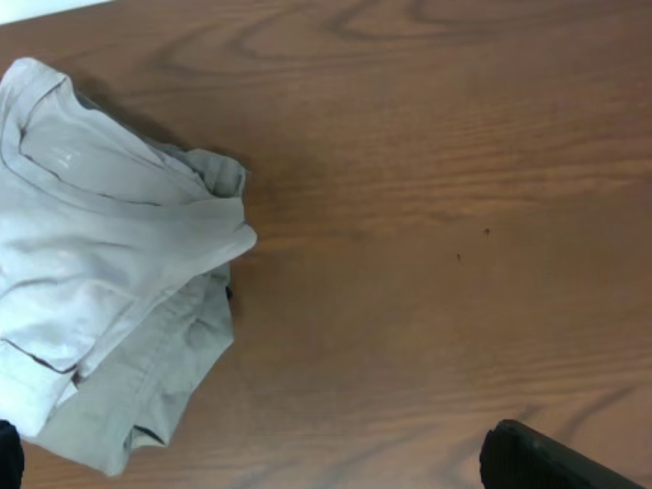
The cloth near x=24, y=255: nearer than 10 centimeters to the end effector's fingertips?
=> No
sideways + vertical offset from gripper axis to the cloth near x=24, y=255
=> Left: 14.3 centimeters and down: 5.3 centimeters
